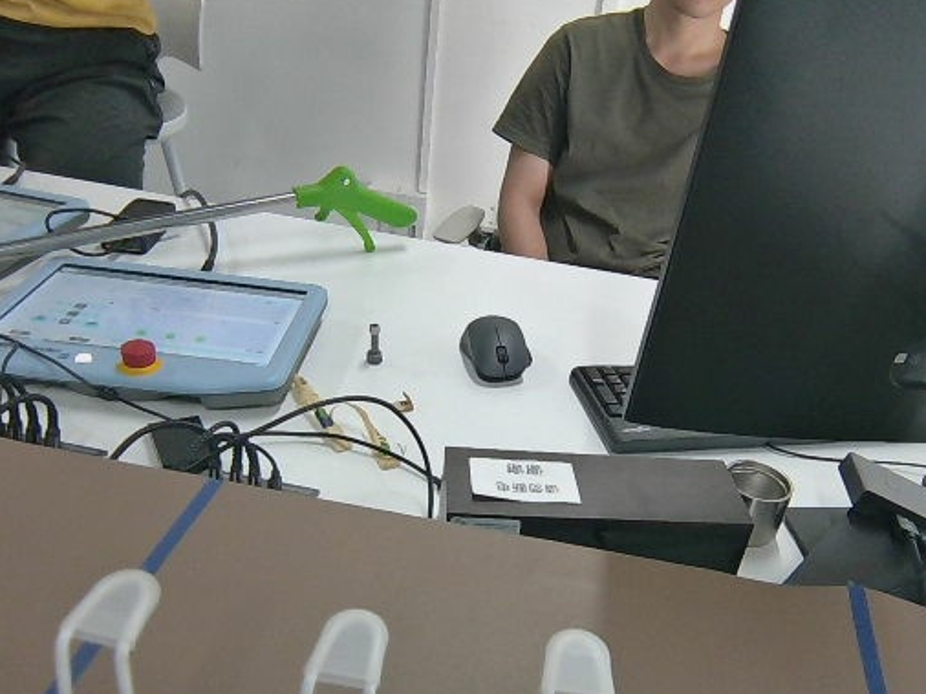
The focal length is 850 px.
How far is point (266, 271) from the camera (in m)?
1.013
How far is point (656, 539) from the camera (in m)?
0.618
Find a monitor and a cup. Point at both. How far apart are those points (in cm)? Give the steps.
Monitor: pixel (899, 187), depth ≈ 49.2 cm
Cup: pixel (765, 489), depth ≈ 71.3 cm
Difference across the image ≈ 19.4 cm
Depth difference = 71.3 - 49.2 = 22.1 cm
Distance = √(difference across the image² + depth difference²) = √(19.4² + 22.1²) = 29.4 cm
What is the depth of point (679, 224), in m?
0.501
